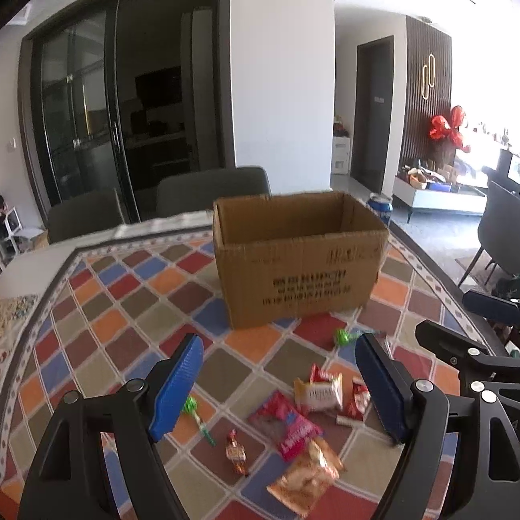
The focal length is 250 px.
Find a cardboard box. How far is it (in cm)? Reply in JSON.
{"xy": [305, 253], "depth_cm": 29.8}
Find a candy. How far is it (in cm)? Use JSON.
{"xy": [278, 419], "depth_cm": 24.4}
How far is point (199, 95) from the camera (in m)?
1.183
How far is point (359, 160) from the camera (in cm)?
326.2
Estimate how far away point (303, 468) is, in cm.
17.8
